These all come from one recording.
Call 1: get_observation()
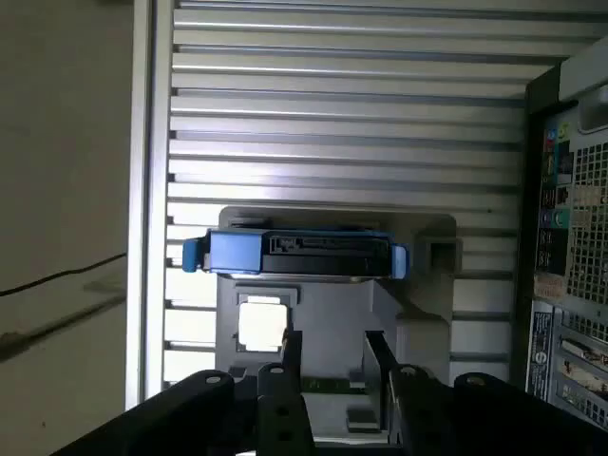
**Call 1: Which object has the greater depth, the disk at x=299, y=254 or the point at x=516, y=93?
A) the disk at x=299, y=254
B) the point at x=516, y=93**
B

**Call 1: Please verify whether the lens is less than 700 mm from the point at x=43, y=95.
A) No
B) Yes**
A

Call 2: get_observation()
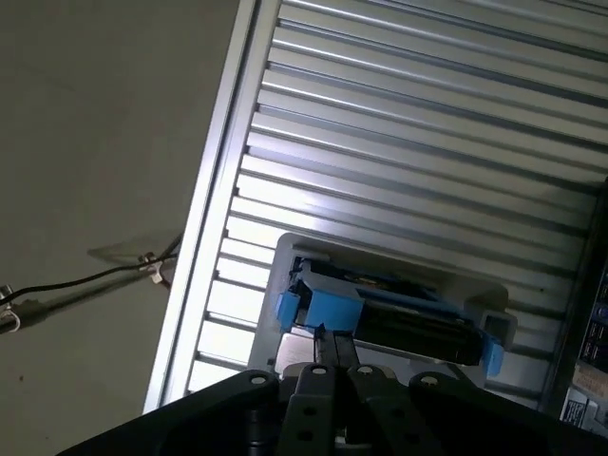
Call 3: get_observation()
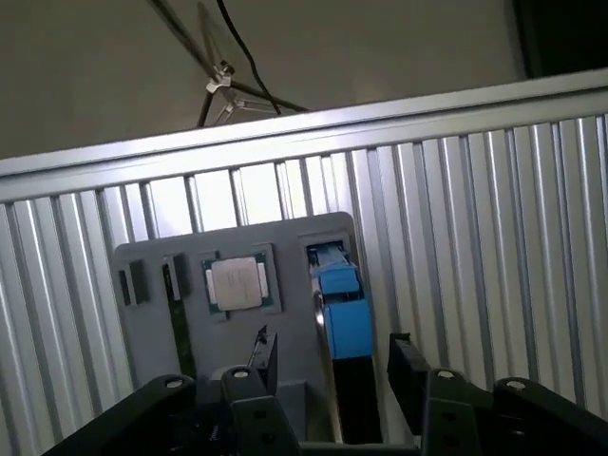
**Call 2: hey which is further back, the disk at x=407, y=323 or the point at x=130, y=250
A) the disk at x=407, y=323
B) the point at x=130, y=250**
B

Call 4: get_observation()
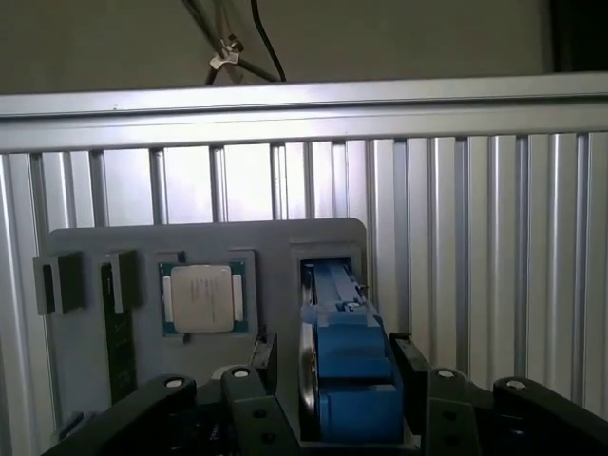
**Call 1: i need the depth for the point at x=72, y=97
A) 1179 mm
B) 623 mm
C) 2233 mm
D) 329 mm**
A

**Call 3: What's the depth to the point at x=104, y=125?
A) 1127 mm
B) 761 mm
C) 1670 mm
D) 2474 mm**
A

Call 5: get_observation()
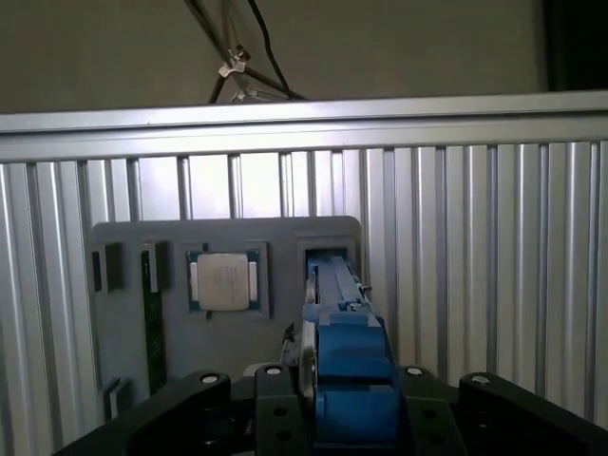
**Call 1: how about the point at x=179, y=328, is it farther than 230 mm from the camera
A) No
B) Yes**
B

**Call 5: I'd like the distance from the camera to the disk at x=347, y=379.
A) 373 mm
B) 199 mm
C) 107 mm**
C

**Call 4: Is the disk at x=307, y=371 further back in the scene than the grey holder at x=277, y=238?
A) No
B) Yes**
A

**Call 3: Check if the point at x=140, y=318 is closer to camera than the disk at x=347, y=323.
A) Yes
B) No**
B

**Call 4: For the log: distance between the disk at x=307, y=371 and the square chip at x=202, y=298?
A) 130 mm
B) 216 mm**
A

